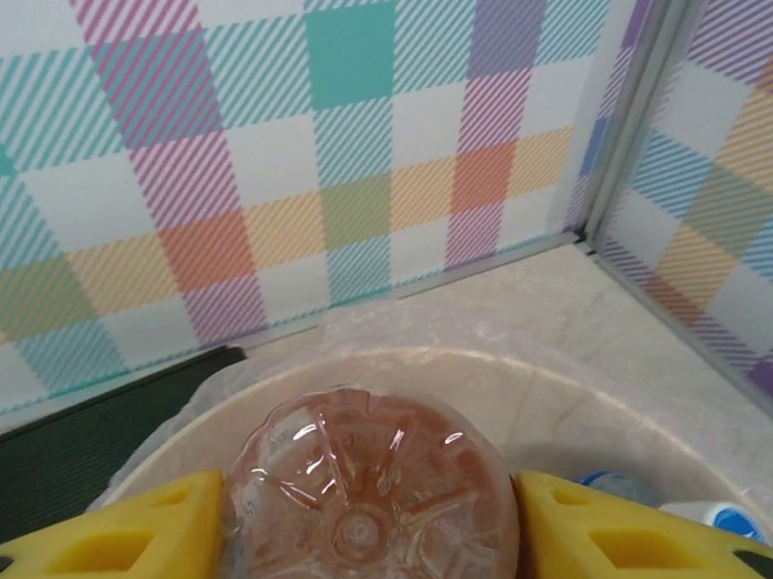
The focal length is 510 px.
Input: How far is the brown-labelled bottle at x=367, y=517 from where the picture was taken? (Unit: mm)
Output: 83
